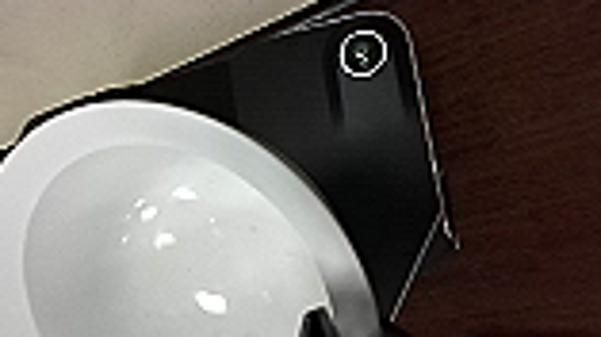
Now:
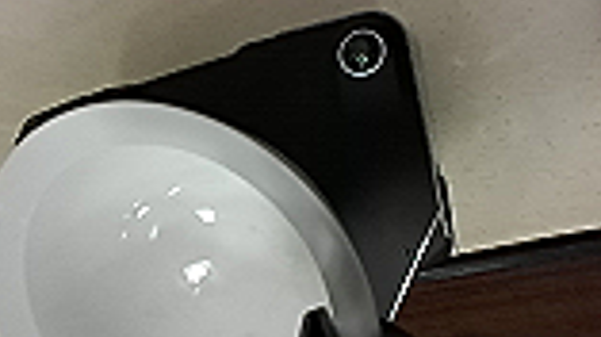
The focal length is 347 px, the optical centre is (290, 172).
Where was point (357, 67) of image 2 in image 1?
[357, 67]
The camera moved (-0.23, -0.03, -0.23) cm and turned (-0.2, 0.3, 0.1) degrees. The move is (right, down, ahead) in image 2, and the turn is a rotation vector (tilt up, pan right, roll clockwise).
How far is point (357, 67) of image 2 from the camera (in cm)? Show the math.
Match in image 1: (357, 67)
Lens distortion: small
Corrected for the turn = (357, 67) rotated by (0.2, -0.3, -0.1) degrees = (355, 66)
Parallax in x = 355 - 357 = -2 px, too small to triangulate
Estimated depth: about 40.6 cm
